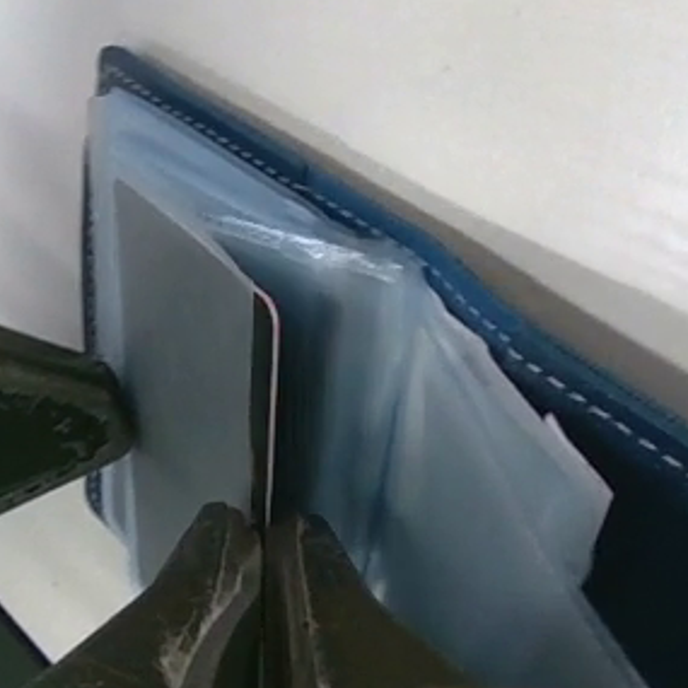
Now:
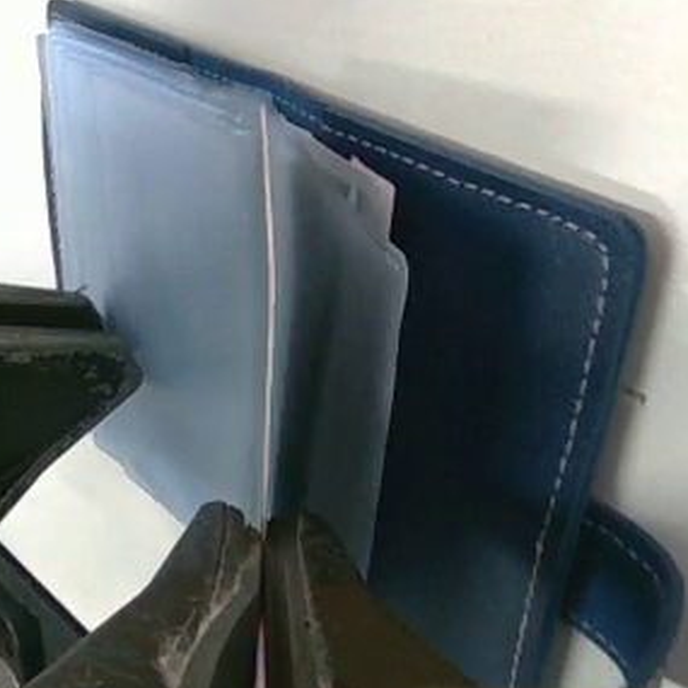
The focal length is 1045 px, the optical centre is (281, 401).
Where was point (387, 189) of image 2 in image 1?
moved
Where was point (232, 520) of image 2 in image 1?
on the gripper
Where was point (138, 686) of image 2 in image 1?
on the gripper
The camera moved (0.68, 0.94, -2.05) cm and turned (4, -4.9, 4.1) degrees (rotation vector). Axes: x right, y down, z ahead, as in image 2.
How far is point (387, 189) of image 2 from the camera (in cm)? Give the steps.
Match in image 1: it moved, so can't triangulate
Depth by eye ≈ 15.4 cm
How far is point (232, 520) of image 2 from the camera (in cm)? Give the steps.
Match in image 1: it moves with the camera, so can't triangulate
Depth by eye ≈ 13.6 cm
